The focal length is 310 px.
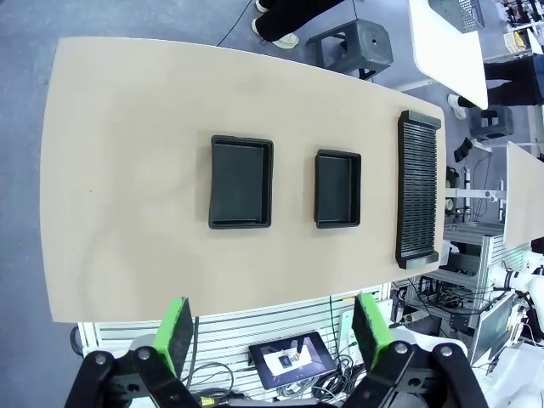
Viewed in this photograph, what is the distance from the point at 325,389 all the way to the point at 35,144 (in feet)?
5.279

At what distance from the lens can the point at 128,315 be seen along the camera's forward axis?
57.2 cm

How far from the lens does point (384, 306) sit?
1.063 meters

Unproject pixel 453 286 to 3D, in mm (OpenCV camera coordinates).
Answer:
(1290, 561, 1869)

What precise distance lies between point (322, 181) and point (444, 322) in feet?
8.320

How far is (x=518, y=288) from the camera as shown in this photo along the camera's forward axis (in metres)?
1.418

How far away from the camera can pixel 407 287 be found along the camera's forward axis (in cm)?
209.5

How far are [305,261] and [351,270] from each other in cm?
15.8

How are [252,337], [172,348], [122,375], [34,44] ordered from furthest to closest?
[34,44] > [252,337] > [172,348] > [122,375]

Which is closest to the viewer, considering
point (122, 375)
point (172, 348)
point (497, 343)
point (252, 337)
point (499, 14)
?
point (122, 375)

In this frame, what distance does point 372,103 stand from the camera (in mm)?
810

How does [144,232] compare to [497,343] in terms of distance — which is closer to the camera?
[144,232]

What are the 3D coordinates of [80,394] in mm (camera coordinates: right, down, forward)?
(-62, 61, 72)

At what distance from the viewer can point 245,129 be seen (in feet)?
2.149

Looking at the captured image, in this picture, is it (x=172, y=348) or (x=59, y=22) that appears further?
(x=59, y=22)

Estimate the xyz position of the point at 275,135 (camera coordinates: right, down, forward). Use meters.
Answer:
(0.009, -0.165, 0.688)

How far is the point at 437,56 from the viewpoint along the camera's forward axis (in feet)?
3.172

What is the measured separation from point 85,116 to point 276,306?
2.334 ft

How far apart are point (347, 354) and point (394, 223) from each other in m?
0.497

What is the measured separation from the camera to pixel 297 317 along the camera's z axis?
91.6 centimetres

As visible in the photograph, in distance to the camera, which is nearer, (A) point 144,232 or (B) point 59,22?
(A) point 144,232

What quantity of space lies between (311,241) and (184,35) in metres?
1.264

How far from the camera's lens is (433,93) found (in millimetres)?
2298
